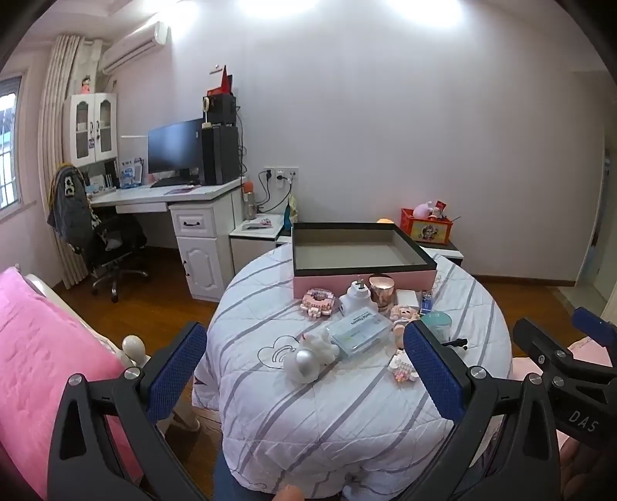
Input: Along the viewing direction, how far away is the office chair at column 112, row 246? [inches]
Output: From where the picture was taken, the office chair at column 112, row 246 is about 52 inches away.
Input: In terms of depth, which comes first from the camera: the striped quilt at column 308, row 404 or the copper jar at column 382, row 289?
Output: Comparing the striped quilt at column 308, row 404 and the copper jar at column 382, row 289, the smaller distance from the camera belongs to the striped quilt.
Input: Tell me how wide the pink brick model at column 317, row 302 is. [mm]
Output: A grasp on the pink brick model at column 317, row 302 requires a jaw opening of about 53 millimetres.
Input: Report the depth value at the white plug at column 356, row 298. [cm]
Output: From the viewpoint of this photo, the white plug at column 356, row 298 is 36 centimetres away.
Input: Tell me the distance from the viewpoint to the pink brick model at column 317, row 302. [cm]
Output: Along the camera's viewing axis, the pink brick model at column 317, row 302 is 38 centimetres out.
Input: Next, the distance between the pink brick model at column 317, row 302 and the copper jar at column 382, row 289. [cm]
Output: As the crow flies, the pink brick model at column 317, row 302 to the copper jar at column 382, row 289 is 11 centimetres.
